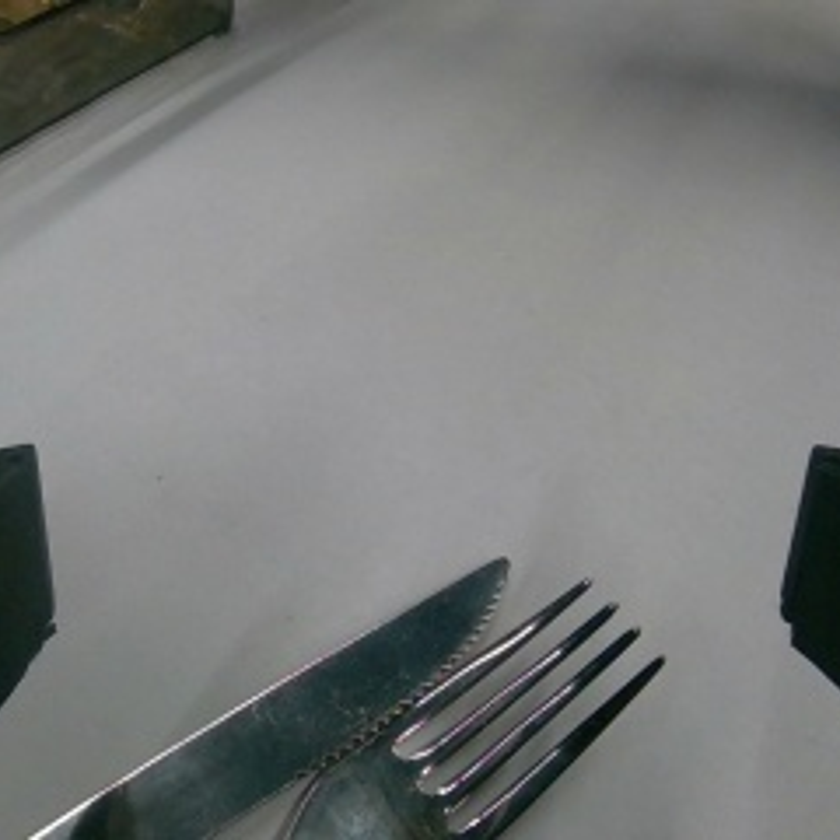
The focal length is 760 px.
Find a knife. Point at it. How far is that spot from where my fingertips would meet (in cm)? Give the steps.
Where the fingertips would meet: pixel (411, 470), depth: about 11.4 cm
Knife: pixel (316, 712), depth: about 12.6 cm
Forward = object depth - fingertip depth = 12.6 - 11.4 = 1.2 cm
Right of the fingertips: about -1.5 cm
Down from the fingertips: about 4.1 cm
Total distance = sqrt(forward^2 + right^2 + down^2) = sqrt(1.2^2 + (-1.5)^2 + 4.1^2) = 4.5 cm
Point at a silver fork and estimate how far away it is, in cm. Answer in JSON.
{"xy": [376, 799], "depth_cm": 11.9}
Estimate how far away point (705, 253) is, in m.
0.228
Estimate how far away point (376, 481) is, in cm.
16.0
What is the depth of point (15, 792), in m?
0.115
